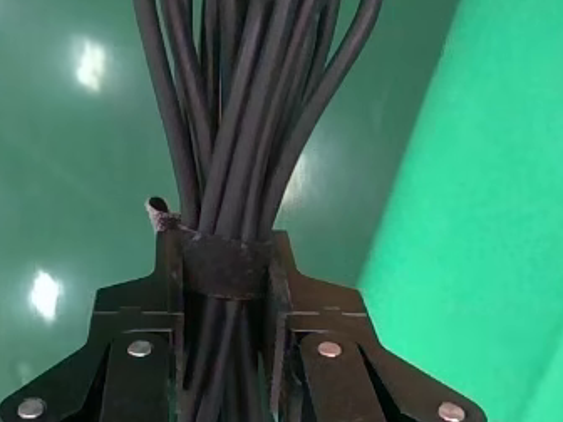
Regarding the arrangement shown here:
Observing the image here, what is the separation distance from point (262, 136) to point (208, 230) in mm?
22

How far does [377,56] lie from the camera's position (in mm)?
418

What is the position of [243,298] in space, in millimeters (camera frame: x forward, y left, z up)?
(149, 8, -18)

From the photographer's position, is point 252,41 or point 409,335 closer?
point 252,41

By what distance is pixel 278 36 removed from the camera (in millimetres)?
140

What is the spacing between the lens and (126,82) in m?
0.56

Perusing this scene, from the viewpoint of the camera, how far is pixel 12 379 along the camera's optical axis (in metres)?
0.75

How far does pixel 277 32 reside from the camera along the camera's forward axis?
0.461 feet

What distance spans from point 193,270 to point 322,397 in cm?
4.9

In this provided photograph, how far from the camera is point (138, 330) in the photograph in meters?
0.12

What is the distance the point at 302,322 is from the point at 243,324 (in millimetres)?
23

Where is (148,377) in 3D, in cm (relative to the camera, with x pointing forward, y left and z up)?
(11.1, 2.1, -2.6)

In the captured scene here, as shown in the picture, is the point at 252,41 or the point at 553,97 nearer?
the point at 252,41

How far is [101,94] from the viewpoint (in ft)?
1.89

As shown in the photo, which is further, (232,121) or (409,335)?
(409,335)

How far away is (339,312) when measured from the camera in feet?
0.45

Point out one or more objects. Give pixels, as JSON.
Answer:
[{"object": "data cable", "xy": [245, 51]}]

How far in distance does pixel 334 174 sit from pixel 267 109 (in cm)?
30.5
